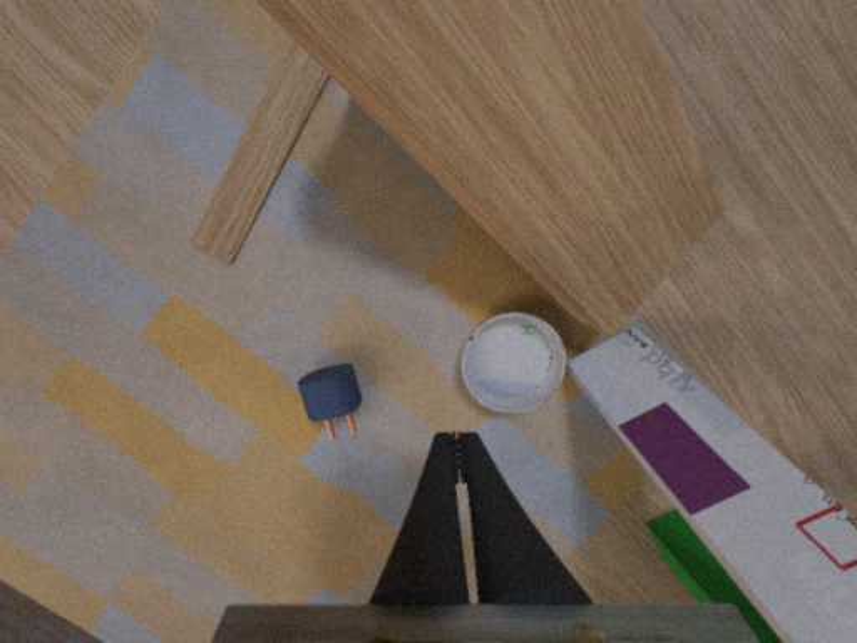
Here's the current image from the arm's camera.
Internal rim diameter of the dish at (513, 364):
55 millimetres
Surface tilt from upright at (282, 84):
90°
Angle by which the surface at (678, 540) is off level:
90°
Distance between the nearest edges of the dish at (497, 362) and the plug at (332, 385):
60 millimetres
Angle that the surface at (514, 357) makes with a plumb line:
90°
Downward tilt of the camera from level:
80°
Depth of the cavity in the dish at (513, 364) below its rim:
12 millimetres
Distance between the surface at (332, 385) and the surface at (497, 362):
95 millimetres
